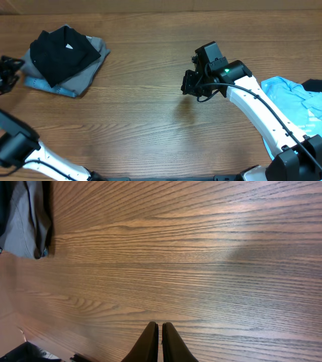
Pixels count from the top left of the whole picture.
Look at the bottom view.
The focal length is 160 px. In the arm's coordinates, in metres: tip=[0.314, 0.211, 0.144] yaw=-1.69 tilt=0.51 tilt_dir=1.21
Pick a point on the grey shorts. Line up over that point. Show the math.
Grey shorts: at (22, 218)
Going straight down, the gripper lands at: (213, 266)
Error right in the image ≈ -0.367 m
Error up in the image ≈ 0.062 m
Image right, in the arm's axes = (cos(yaw), sin(yaw)) = (cos(-1.69), sin(-1.69)) = (-0.119, -0.993)
Image up, in the arm's axes = (-sin(yaw), cos(yaw)) = (0.993, -0.119)
Move = error right × image right + error up × image up = -0.367 × (-0.119, -0.993) + 0.062 × (0.993, -0.119) = (0.105, 0.357) m
Target = tip + move = (0.314, 0.211) + (0.105, 0.357) = (0.419, 0.568) m
Distance to move = √(0.105² + 0.357²) = 0.372 m
Lined up to begin with (within 0.02 m)? 0.372 ≥ 0.02, so no
